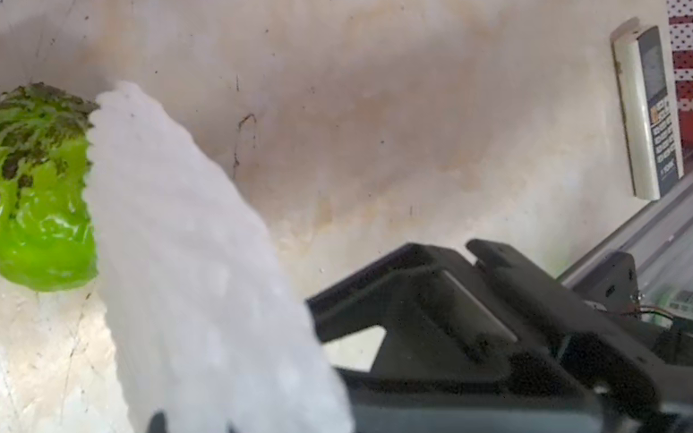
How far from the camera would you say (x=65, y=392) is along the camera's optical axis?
0.265 meters

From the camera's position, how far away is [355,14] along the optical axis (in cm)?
35.8

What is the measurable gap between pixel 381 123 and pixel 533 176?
169 millimetres

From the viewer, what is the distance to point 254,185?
32.3cm

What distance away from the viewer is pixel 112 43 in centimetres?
25.2

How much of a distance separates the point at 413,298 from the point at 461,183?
0.875 feet

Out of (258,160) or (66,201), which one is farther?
(258,160)

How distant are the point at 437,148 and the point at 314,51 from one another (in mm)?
121

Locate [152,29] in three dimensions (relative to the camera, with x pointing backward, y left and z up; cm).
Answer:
(-26.6, 9.0, 8.2)

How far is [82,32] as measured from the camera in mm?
242

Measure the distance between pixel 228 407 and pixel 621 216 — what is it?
574 millimetres

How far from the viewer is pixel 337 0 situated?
1.137ft

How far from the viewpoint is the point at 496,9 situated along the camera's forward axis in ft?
1.481

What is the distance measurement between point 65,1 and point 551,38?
1.268 feet

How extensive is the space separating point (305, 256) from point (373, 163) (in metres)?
0.071

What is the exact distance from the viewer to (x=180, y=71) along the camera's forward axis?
280 millimetres

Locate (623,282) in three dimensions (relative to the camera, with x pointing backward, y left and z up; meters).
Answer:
(-0.593, -0.216, -0.043)

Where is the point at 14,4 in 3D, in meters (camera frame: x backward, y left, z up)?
(-0.218, 0.136, 0.081)

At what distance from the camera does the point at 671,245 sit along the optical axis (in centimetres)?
66.8
